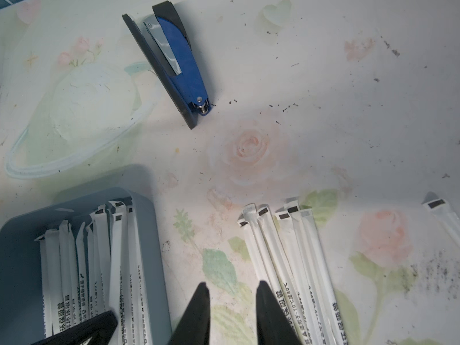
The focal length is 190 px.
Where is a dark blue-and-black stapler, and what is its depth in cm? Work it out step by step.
Location: (178, 72)
Endpoints: (150, 15), (207, 112)
Size in pixels = sqrt((207 - 150)**2 + (112 - 15)**2) = 113 px
Actual size ~ 13.8 cm
Depth = focal length * actual size / size in pixels = 190 * 13.8 / 113 = 23.2 cm
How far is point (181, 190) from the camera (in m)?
0.231
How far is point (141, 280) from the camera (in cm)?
21.4
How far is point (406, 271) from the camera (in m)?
0.173
